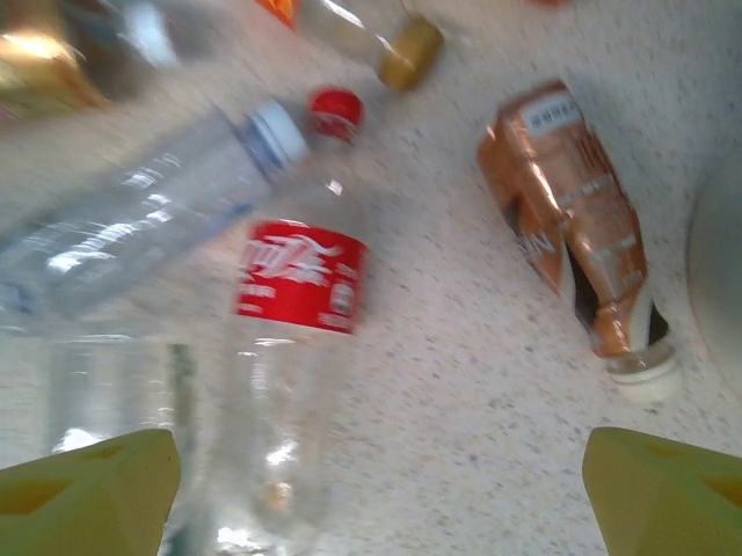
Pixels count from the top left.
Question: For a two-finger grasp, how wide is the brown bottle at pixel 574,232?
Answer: about 0.051 m

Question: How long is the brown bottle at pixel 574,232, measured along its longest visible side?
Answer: about 0.163 m

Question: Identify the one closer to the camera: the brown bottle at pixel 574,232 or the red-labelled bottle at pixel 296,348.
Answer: the brown bottle

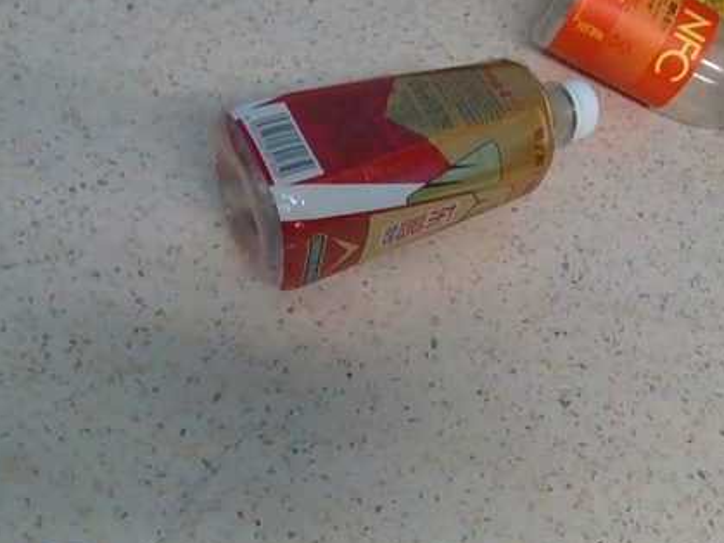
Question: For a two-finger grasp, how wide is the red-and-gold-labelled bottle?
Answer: about 0.066 m

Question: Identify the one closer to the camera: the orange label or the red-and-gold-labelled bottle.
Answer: the red-and-gold-labelled bottle

